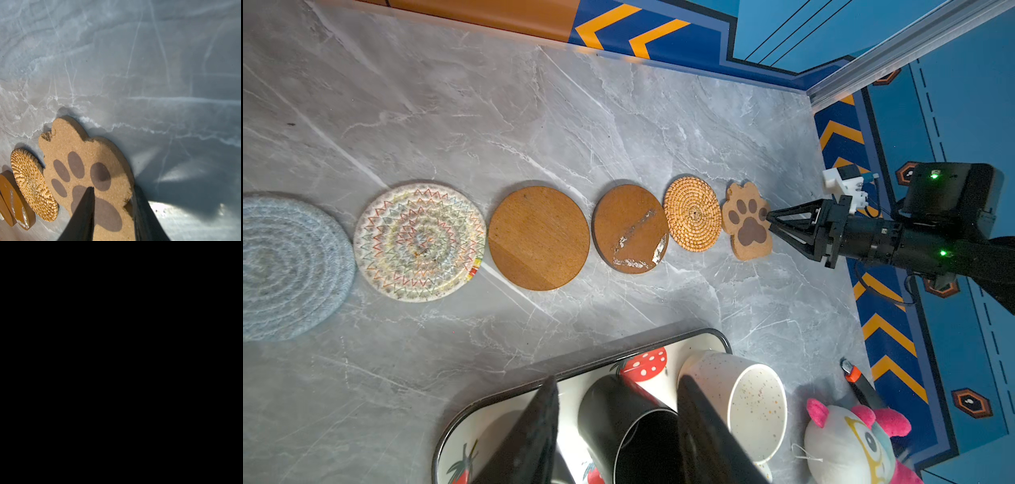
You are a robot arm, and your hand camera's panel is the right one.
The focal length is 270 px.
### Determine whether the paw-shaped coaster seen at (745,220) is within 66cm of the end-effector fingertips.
Yes.

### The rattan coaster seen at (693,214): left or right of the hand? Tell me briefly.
The rattan coaster seen at (693,214)? right.

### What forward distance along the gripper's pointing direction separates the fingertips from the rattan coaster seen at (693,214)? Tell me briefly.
Approximately 31.1cm.

